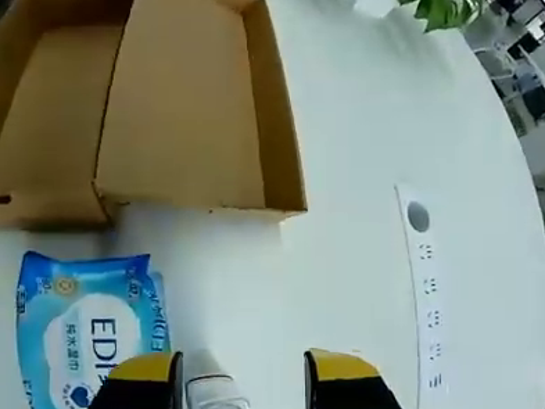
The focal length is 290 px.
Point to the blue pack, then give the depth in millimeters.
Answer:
(82, 334), 155 millimeters

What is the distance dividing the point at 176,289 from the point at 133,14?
25.0 cm

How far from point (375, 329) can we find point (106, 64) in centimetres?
41.8

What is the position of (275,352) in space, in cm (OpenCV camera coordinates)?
(0.5, 13.0, 23.4)

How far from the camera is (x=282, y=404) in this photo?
8.62 inches

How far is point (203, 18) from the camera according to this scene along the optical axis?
0.899 feet

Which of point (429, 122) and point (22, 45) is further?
point (429, 122)

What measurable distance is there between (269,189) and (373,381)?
7.94 inches

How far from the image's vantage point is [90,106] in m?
0.25

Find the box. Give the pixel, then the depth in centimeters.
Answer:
(172, 93), 21.3 centimeters

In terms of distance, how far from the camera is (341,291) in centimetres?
27.4

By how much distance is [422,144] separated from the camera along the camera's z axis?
392 mm

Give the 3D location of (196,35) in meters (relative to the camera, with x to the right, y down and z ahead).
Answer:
(-0.073, -0.176, 0.257)

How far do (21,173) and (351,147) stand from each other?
0.36m

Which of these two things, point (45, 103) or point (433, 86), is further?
point (433, 86)

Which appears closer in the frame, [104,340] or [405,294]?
[104,340]

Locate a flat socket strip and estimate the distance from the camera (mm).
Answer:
[422,272], 316 mm

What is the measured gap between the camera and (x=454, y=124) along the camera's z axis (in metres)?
0.46

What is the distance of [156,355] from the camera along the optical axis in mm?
93

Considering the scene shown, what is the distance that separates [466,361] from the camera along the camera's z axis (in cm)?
30.2
